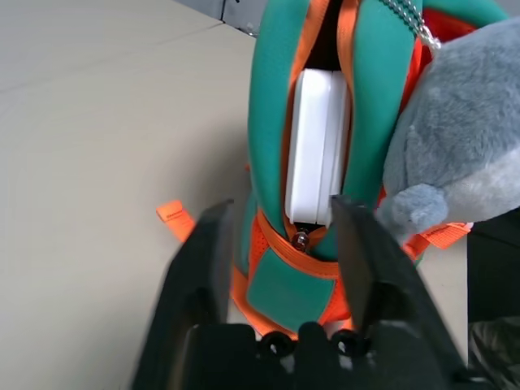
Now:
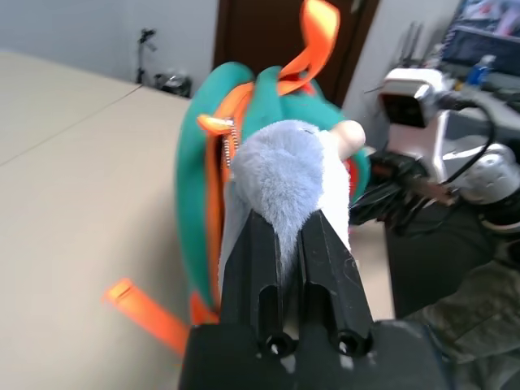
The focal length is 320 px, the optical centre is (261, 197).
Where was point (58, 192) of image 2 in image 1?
[126, 104]
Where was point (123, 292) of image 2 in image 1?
[172, 213]
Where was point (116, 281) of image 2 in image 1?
[168, 201]
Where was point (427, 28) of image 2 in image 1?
out of view
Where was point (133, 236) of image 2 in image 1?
[192, 162]
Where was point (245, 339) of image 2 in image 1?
on the gripper
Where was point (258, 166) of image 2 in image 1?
moved
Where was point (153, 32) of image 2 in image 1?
out of view
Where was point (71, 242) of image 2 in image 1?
[130, 153]
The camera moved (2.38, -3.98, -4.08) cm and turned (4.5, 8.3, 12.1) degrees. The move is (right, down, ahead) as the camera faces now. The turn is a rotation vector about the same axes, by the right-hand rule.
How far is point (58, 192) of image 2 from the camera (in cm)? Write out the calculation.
Match in image 1: (126, 104)
Lens distortion: small
Without the rotation = (126, 104) rotated by (-4.5, -8.3, -12.1) degrees = (55, 161)
Disparity in y = 161 − 192 = -31 px
Pixels from centre = 161 − 197 = -36 px
Depth = (focal length × move down − pixels from centre × move ahead) ÷ disparity = (320 × (-3.98) − (-36) × (-4.08)) ÷ (-31) = (-1273.6 − 146.88) ÷ (-31) = -1420.48 ÷ (-31) = 45.8 cm
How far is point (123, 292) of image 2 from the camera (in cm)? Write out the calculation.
Match in image 1: (172, 213)
Lens distortion: small
Without the rotation = (172, 213) rotated by (-4.5, -8.3, -12.1) degrees = (127, 264)
Disparity in y = 264 − 292 = -28 px
Pixels from centre = 264 − 197 = 67 px
Depth = (focal length × move down − pixels from centre × move ahead) ÷ disparity = (320 × (-3.98) − 67 × (-4.08)) ÷ (-28) = (-1273.6 − (-273.36)) ÷ (-28) = -1000.24 ÷ (-28) = 35.7 cm
